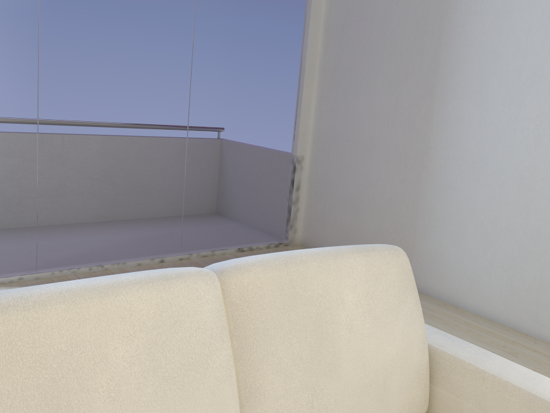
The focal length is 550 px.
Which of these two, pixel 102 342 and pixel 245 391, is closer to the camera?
pixel 102 342

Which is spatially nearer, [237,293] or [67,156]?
[237,293]

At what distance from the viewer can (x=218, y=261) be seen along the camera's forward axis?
13.3 ft

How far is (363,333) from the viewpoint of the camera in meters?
1.37

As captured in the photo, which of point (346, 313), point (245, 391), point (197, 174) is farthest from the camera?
point (197, 174)

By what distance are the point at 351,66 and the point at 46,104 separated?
7.15 feet

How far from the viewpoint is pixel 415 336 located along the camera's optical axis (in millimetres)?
1503

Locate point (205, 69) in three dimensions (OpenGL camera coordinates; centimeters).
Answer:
(-49, 96, -384)

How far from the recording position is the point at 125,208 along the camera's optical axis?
368 centimetres

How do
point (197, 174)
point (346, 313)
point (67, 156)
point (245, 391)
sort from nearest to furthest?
point (245, 391), point (346, 313), point (67, 156), point (197, 174)

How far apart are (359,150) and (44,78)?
2207mm

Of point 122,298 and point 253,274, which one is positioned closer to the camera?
point 122,298

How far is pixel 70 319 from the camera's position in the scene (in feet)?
3.13

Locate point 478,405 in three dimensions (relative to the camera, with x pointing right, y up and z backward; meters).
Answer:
(0.55, -0.53, -1.46)

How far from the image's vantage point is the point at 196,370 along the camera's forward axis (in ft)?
3.54

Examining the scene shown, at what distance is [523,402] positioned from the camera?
1364mm

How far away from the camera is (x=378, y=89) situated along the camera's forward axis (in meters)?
3.97

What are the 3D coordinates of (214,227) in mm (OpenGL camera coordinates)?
(-457, -157, -4175)

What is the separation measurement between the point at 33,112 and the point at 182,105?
972mm

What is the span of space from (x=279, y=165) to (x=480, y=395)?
124 inches

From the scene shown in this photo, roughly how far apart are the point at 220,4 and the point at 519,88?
2047 millimetres

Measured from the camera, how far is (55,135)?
10.8 ft

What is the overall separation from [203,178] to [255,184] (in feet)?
1.60
